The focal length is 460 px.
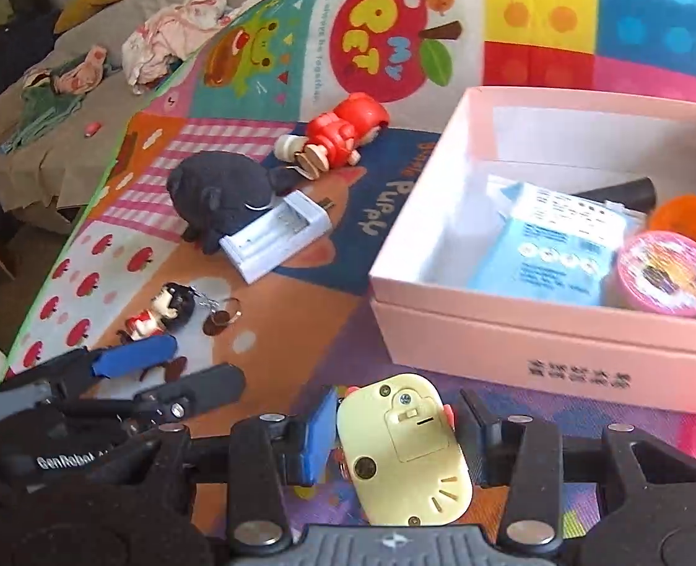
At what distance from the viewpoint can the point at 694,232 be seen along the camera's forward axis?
0.214m

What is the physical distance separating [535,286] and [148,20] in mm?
1298

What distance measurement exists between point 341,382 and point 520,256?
0.387 feet

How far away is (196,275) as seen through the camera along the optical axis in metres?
0.360

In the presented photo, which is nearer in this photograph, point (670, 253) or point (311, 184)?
point (670, 253)

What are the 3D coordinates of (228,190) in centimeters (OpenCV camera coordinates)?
(-9.0, -6.8, 33.2)

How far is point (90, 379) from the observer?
9.93 inches

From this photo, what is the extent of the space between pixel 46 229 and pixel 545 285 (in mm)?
2032

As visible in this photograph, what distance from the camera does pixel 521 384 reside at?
8.38 inches

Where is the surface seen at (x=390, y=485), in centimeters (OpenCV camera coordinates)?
(1.1, 5.8, 12.3)

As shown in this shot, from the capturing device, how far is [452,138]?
28.3cm

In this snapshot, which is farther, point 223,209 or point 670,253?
point 223,209

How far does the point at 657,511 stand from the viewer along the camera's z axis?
5.0 cm

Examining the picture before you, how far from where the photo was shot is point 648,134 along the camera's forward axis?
0.260m

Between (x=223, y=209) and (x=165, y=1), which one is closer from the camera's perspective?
(x=223, y=209)

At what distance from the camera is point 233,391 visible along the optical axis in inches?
8.22

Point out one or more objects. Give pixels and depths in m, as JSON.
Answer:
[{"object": "pink round tin", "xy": [670, 272], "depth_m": 0.184}, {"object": "blue packet", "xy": [550, 253], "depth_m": 0.214}, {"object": "pink box", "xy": [581, 346], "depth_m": 0.172}, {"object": "yellow cat-face toy", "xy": [404, 449], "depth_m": 0.124}]

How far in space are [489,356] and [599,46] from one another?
0.926 ft
